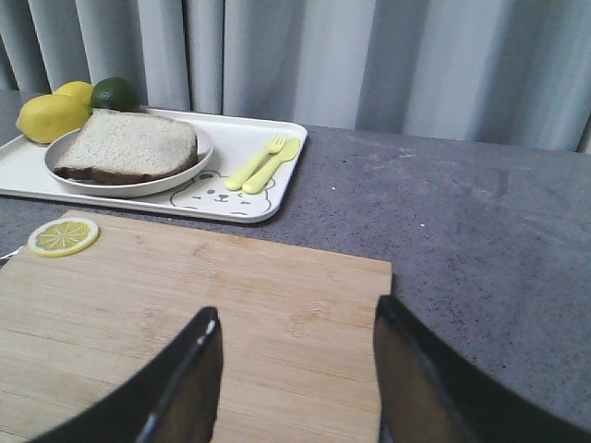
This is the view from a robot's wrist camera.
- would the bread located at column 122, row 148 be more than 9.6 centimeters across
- Yes.
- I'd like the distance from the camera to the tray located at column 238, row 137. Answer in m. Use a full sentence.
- In this image, the depth of the tray located at column 238, row 137 is roughly 0.660 meters.
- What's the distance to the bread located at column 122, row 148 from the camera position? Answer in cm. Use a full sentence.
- Looking through the camera, the bread located at column 122, row 148 is about 51.3 centimeters away.
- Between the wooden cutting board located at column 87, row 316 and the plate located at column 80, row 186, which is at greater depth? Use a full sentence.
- As for the wooden cutting board located at column 87, row 316 and the plate located at column 80, row 186, the farther away is the plate.
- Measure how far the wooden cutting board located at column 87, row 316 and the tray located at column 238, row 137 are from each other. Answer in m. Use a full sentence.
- The wooden cutting board located at column 87, row 316 and the tray located at column 238, row 137 sit about 0.373 meters from each other.
